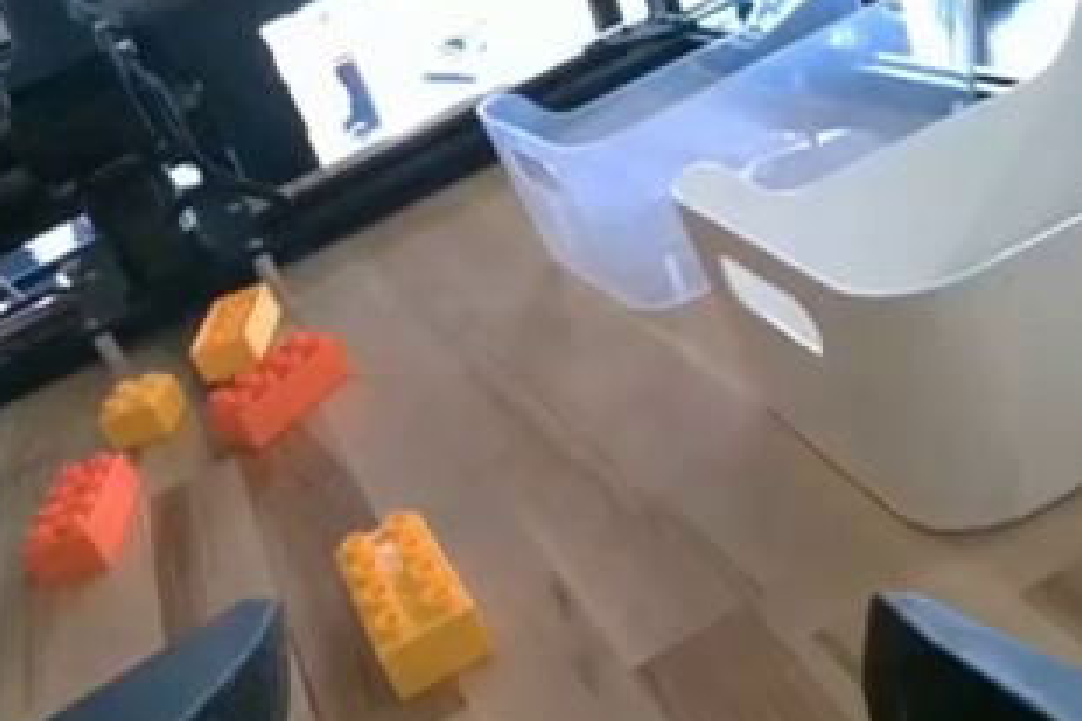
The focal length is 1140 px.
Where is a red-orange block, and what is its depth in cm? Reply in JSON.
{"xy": [82, 530], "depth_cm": 47.3}
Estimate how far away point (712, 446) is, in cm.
39.6
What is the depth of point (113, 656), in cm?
42.0
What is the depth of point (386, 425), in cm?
50.0
